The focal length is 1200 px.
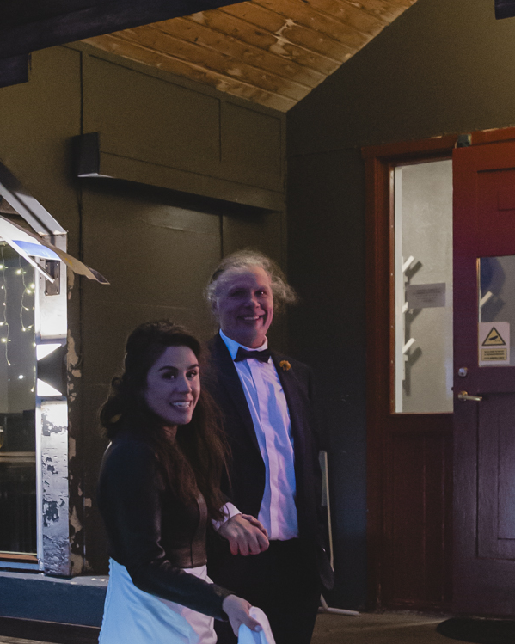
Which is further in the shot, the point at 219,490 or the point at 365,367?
the point at 365,367

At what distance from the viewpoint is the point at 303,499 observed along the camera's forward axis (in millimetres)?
4319

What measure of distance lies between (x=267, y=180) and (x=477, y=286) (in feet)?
4.84

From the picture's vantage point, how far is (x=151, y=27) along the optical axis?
20.6ft

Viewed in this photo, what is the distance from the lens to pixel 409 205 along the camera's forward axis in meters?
7.36

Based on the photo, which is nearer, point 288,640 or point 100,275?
point 288,640

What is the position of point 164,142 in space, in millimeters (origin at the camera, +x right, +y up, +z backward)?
(-518, 1002, -6645)

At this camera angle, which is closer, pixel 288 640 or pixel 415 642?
pixel 288 640

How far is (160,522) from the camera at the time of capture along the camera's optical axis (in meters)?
3.54

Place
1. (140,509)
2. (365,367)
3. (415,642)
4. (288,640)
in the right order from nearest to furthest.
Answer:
(140,509)
(288,640)
(415,642)
(365,367)

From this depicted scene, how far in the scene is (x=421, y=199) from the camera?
7364mm

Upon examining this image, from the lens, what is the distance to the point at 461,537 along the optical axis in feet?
21.1

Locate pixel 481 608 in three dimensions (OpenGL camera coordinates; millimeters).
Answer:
(1175, -1499, -6327)

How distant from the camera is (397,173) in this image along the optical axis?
282 inches

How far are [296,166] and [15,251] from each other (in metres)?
1.79

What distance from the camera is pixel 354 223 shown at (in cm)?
709

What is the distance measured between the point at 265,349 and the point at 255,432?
315 millimetres

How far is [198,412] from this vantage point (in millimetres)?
3818

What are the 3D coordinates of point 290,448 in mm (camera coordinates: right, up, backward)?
(119, -460, -4384)

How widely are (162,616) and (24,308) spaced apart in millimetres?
3611

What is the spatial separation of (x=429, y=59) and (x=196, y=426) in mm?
3676

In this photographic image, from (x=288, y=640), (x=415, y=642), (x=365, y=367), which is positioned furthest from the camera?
(x=365, y=367)

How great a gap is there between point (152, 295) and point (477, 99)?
2106 millimetres
